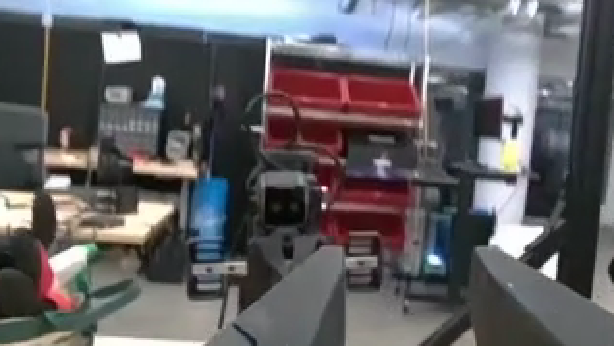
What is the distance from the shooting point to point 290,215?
23.85 inches

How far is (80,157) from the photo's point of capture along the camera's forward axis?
451.6 centimetres

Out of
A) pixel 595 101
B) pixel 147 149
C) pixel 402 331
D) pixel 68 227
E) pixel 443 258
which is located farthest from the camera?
pixel 147 149

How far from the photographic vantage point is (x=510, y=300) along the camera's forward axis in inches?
3.25

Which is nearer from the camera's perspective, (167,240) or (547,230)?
(547,230)

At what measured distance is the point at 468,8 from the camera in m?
5.24

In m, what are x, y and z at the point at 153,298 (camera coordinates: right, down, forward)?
(-0.914, 0.755, 3.838)

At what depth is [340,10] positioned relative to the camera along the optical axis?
5.24 meters

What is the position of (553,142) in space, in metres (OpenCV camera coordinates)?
(2.156, -0.270, 5.312)

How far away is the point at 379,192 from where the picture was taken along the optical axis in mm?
4622

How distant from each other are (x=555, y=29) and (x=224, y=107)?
288.7 cm

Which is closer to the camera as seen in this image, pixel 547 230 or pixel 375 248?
pixel 375 248

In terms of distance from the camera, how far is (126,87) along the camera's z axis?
492.9 cm

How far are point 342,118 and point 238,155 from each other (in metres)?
0.81

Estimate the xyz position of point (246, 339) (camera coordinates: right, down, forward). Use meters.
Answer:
(-0.007, 0.019, 0.073)

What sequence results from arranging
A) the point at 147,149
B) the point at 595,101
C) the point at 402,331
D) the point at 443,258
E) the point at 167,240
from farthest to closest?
the point at 147,149
the point at 443,258
the point at 402,331
the point at 167,240
the point at 595,101

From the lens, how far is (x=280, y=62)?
4.88 meters

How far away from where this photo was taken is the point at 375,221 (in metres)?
4.62

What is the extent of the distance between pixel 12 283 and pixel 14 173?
2.88 meters

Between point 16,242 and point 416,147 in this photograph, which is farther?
point 416,147

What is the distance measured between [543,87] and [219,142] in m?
2.76

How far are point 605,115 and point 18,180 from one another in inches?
118.12
